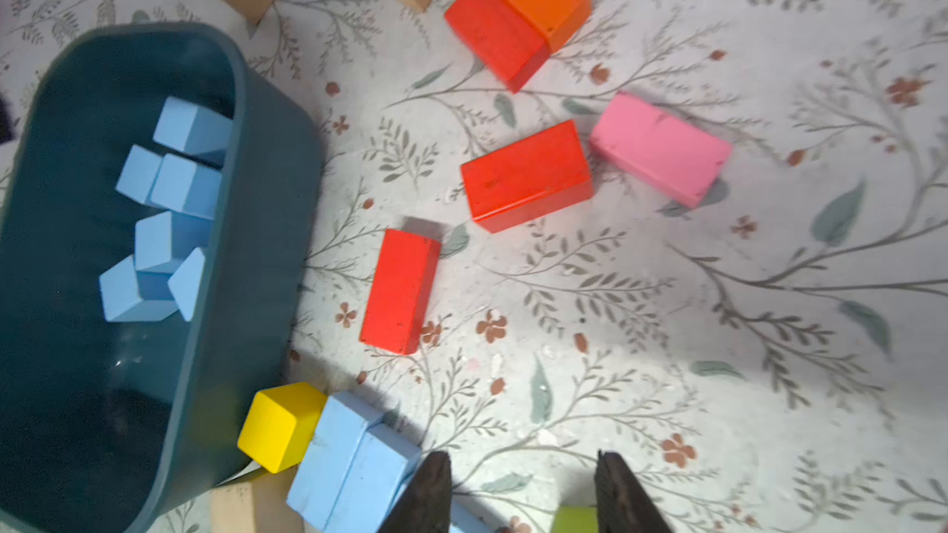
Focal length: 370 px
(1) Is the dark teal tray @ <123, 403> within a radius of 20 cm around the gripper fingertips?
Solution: no
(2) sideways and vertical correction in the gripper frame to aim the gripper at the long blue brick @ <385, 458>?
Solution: 7.3 cm to the left / 8.2 cm down
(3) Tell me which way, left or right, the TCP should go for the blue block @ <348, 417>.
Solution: left
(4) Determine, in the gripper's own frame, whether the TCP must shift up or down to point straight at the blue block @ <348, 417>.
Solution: down
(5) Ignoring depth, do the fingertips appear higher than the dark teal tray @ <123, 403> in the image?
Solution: no
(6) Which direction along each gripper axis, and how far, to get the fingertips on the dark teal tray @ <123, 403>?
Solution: 27.5 cm to the left / 10.5 cm down / 12.2 cm forward
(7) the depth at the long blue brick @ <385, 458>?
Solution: 19.2 cm
